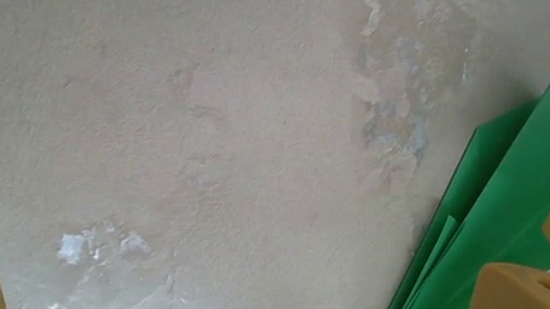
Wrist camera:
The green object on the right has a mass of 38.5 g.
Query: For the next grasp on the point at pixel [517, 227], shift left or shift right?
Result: right
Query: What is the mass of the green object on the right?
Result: 38.5 g
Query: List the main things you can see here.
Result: A worn greyish surface, a green folded-looking object, and an orange-brown part at the edge
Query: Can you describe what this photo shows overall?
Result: Most of the view is a worn, greyish-beige surface with rough texture and several pale, scuffed or peeling patches. On the right is a bright green object with flat, folded-looking faces and straight edges. A bit of orange-brown shows at the lower right edge, probably part of the gripper.
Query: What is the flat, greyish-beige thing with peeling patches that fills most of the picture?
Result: A worn, rough surface
